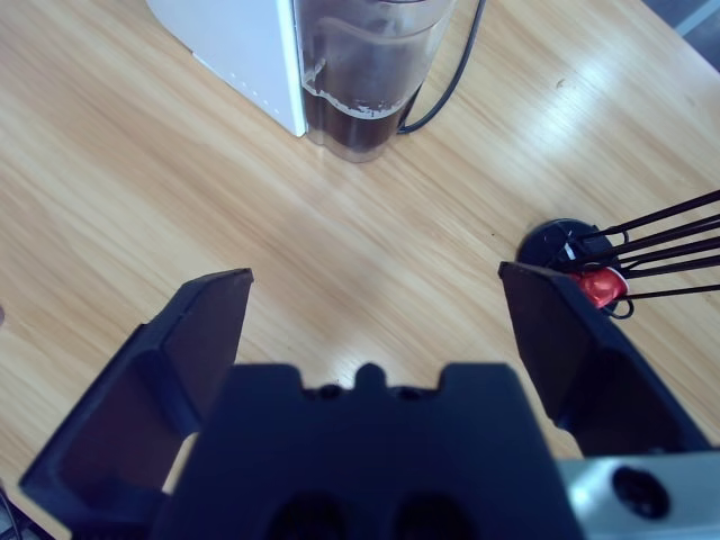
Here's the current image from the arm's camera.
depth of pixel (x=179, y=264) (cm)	28.3
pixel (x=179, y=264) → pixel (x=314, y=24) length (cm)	20.8
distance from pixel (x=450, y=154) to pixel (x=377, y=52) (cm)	16.6
